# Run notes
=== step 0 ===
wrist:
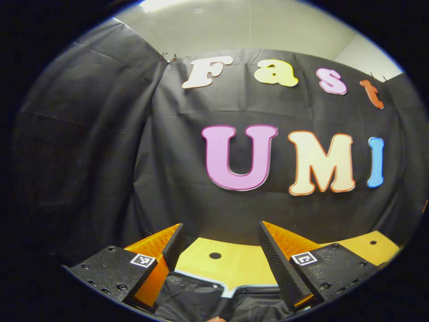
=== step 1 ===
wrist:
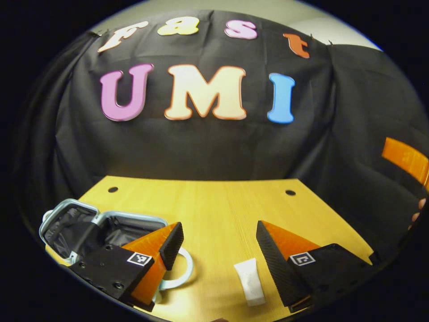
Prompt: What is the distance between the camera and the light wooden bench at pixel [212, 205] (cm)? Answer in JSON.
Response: {"value_cm": 50.0}

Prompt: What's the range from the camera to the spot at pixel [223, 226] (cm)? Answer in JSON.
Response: {"value_cm": 39.6}

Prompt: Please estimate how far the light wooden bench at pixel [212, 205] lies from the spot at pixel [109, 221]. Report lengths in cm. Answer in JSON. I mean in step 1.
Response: {"value_cm": 37.0}

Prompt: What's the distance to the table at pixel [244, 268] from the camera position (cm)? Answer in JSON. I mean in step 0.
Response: {"value_cm": 38.6}

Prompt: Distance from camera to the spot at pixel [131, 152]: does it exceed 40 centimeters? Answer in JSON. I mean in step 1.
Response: {"value": true}

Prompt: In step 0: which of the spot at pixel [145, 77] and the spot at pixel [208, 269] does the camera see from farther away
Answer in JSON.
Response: {"value": "spot at pixel [145, 77]"}

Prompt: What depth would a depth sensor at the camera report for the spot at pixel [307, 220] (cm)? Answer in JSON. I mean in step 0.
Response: {"value_cm": 49.5}

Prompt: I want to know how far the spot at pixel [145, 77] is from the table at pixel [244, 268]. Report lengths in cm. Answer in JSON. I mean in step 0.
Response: {"value_cm": 122.9}

